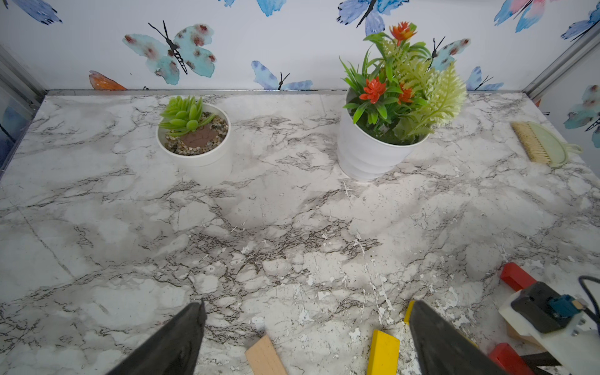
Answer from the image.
### Which of the two, the spot at pixel (541, 124) or the spot at pixel (163, 33), is further from the camera?
the spot at pixel (541, 124)

### The spot at pixel (267, 278) is how far from the camera? Report lengths in cm. Round it.
29 cm

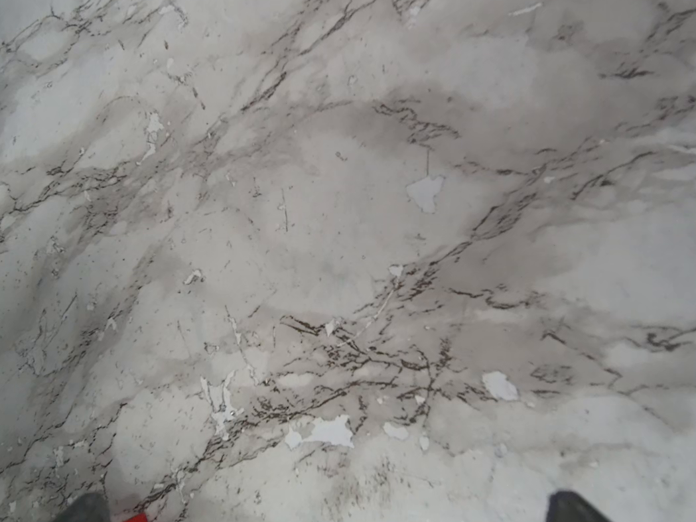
### Which of the two, the spot at pixel (59, 465) or the spot at pixel (306, 251), is further from the camera?
the spot at pixel (59, 465)

### The spot at pixel (460, 3) is how far from the camera? Report lengths in cm. Round it.
21 cm

